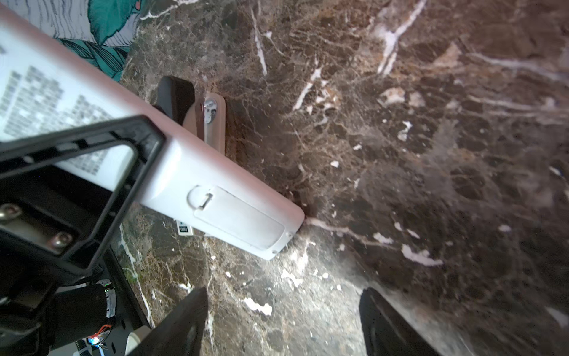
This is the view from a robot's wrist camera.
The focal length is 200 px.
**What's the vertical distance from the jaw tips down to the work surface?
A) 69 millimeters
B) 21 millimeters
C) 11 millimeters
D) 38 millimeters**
A)

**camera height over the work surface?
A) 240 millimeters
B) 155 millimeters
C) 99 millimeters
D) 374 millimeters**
B)

